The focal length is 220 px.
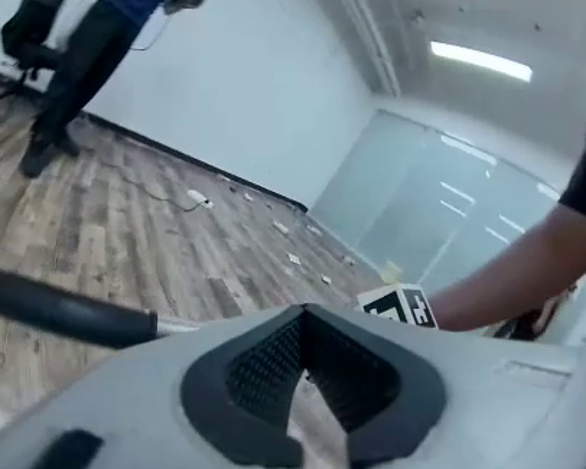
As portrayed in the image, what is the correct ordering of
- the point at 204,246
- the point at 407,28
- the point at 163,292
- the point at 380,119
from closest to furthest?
the point at 163,292, the point at 204,246, the point at 407,28, the point at 380,119

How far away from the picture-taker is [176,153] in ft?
7.074

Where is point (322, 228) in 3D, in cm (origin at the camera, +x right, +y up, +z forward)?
(47.5, 8.9, 349.9)

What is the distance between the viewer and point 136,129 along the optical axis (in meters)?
1.766

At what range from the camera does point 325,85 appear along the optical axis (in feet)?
8.798

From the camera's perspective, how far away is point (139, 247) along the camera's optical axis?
2.811 ft

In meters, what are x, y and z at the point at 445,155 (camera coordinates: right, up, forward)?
(2.197, 1.086, 2.620)

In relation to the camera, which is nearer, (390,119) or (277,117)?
(277,117)

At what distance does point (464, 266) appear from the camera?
236.0 centimetres

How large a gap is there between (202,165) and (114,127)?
41.19 inches

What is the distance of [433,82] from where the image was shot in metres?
2.735

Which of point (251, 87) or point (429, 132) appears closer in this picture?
point (251, 87)

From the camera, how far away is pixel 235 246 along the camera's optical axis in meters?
1.400

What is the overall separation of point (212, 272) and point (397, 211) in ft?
9.011

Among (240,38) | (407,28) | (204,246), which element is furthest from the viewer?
(407,28)

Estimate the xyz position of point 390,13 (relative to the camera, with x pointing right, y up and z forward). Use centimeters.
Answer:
(138.9, 307.0, 199.5)

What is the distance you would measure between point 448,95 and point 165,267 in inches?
164.15

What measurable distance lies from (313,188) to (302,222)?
988 millimetres

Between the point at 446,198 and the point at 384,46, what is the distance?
7.413ft

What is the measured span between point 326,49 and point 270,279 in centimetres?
301.9

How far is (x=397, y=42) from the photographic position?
244.1cm

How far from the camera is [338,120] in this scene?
3.182 metres

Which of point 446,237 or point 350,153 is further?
point 350,153
